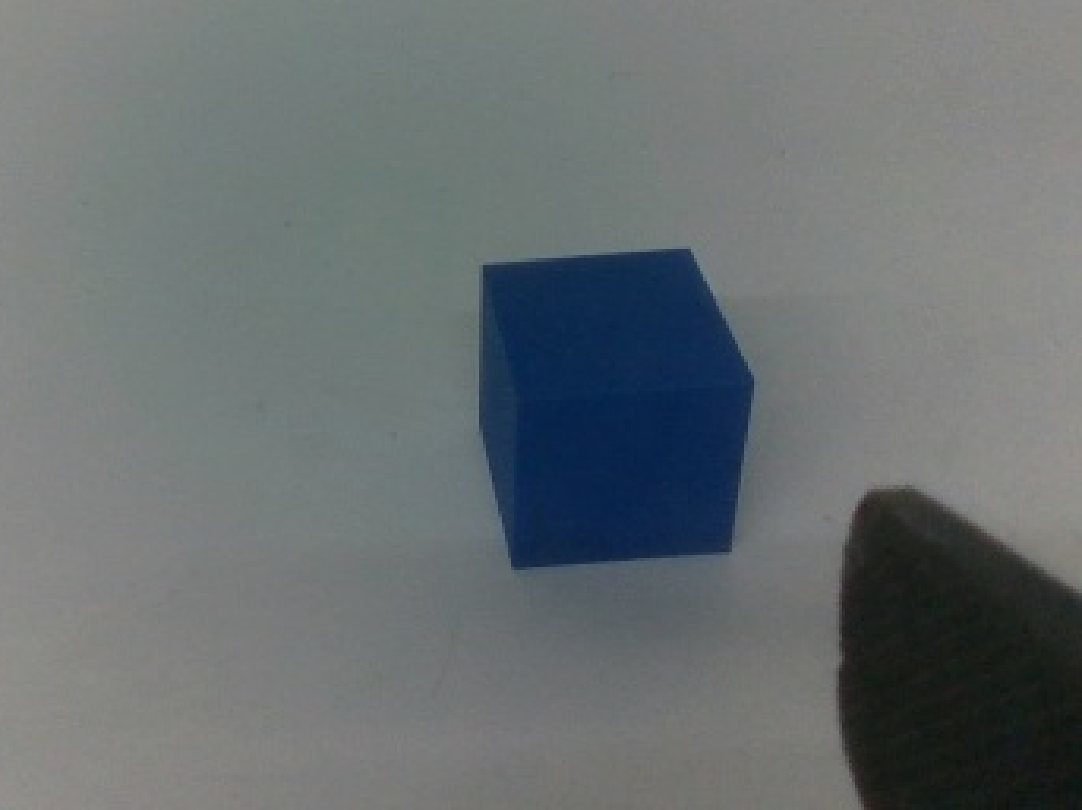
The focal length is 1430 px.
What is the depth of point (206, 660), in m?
0.30
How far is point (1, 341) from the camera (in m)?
0.40
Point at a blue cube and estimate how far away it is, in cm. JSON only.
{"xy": [616, 379], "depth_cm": 29.2}
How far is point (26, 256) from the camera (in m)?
0.43
